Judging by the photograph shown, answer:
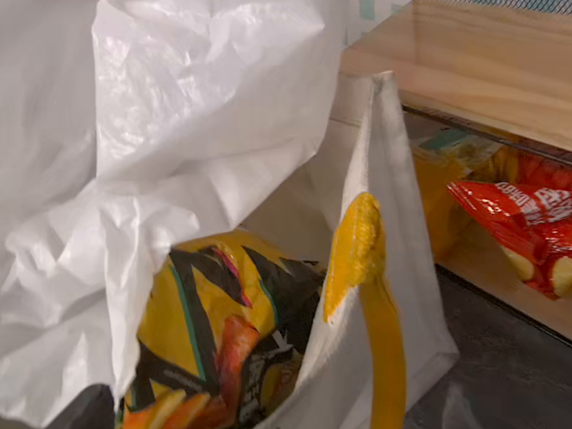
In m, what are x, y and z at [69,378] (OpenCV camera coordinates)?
(-0.075, 0.052, 0.155)

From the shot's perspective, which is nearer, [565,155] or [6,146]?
[6,146]

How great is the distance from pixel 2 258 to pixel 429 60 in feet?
1.029

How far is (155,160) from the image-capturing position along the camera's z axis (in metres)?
0.145

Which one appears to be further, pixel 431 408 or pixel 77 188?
pixel 431 408

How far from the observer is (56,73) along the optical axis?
15.0 centimetres

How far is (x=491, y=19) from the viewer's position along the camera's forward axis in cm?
36.5

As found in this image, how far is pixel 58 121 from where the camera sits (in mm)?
153

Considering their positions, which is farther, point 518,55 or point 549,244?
point 518,55

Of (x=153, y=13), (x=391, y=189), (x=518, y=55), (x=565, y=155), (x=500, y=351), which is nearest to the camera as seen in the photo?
(x=153, y=13)

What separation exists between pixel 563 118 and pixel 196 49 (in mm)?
237

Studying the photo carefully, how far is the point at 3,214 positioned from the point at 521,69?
0.327 metres

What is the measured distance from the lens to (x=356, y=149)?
0.184m

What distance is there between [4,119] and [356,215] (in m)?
0.128

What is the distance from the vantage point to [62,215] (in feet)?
0.508

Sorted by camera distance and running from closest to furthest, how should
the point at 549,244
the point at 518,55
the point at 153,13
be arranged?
the point at 153,13 → the point at 549,244 → the point at 518,55

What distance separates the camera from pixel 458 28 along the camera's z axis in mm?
367

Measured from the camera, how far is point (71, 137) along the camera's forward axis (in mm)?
157

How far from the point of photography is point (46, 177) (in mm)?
155

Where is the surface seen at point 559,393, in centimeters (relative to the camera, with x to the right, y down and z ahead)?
(19.4, 11.7, 32.6)

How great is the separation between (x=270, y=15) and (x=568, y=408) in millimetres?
328

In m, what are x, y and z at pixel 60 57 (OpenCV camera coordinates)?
(-0.081, -0.053, 0.149)
